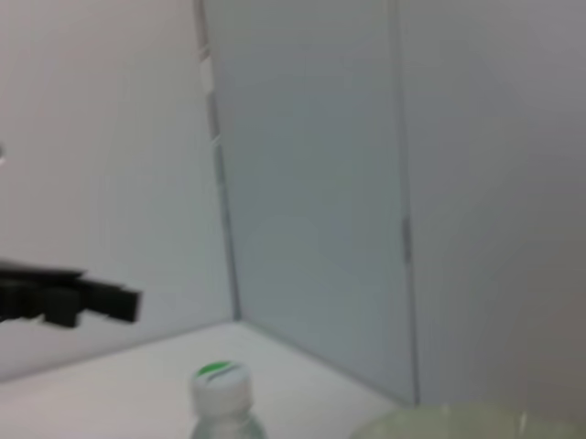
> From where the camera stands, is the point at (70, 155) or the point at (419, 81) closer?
The point at (419, 81).
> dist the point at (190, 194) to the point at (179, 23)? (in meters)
0.251 m.
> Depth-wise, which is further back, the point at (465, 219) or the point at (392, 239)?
The point at (392, 239).
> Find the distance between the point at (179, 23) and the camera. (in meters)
0.816 m.
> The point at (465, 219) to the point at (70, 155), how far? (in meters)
0.531 m.
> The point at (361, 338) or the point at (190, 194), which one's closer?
The point at (361, 338).
